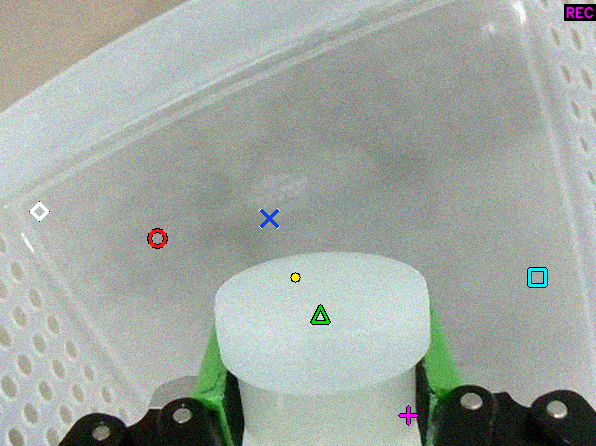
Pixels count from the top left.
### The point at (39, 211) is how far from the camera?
~17.2 cm.

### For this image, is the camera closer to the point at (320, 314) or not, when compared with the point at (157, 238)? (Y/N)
Y.

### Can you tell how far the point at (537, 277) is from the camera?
~18.5 cm.

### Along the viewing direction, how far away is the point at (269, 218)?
~17.4 cm.

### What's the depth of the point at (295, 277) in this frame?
~13.4 cm.

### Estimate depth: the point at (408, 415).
~12.1 cm.

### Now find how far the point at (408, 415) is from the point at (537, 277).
~9.5 cm.

